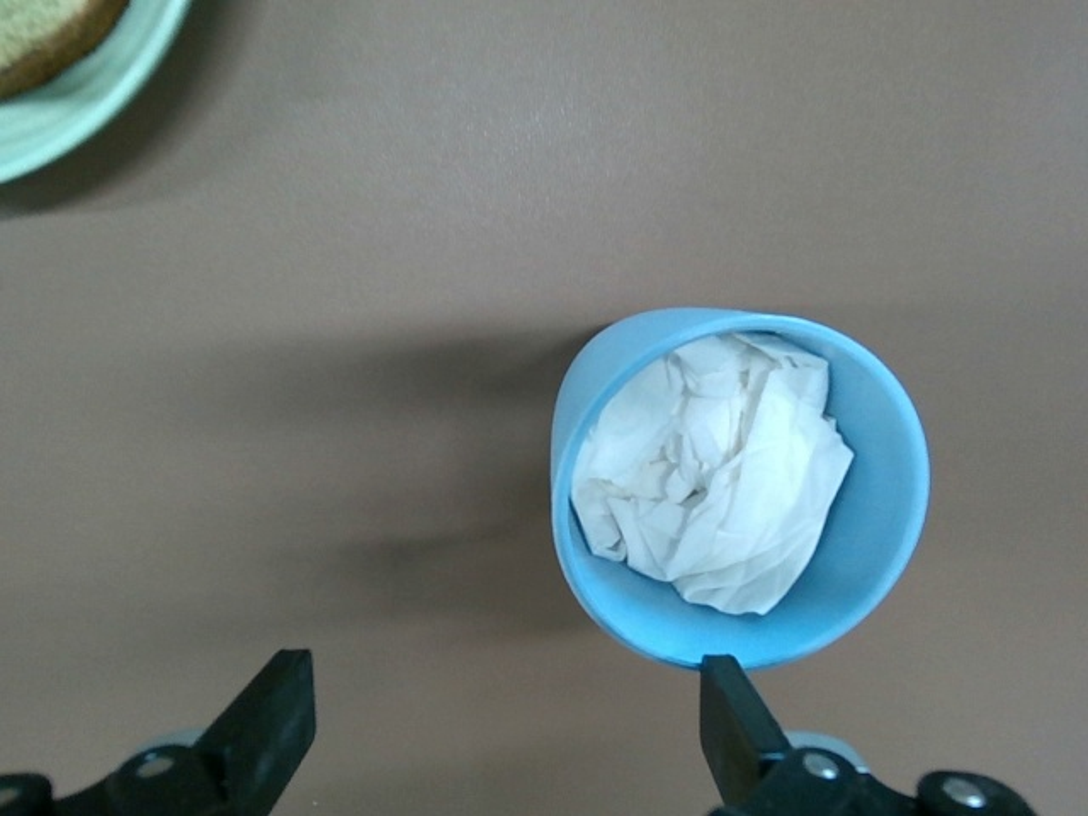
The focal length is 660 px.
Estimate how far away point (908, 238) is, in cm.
22.9
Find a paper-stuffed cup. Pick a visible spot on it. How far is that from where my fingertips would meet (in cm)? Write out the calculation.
Where the fingertips would meet: pixel (508, 664), depth ≈ 16.4 cm
Paper-stuffed cup: pixel (878, 510), depth ≈ 15.0 cm
Ahead = object depth - fingertip depth = 15.0 - 16.4 = -1.4 cm
Right of the fingertips ≈ 8.6 cm
Down from the fingertips ≈ -4.0 cm
Straight-line distance = √(ahead² + right² + down²) = √((-1.4)² + 8.6² + (-4.0)²) = 9.6 cm
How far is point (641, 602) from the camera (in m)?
0.161
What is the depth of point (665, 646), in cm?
15.0
